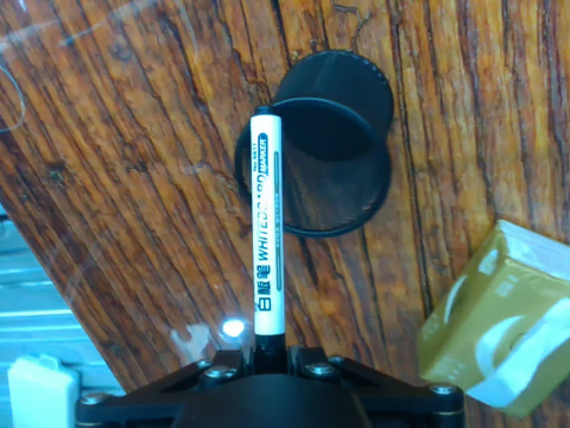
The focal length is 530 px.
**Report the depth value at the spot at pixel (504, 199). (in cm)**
38.9 cm

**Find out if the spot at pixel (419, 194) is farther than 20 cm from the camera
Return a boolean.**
true

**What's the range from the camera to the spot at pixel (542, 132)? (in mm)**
358 mm

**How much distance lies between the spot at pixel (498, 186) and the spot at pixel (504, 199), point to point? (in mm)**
12 mm

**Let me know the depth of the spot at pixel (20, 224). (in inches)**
20.0 in

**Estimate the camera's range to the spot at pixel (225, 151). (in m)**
0.416 m

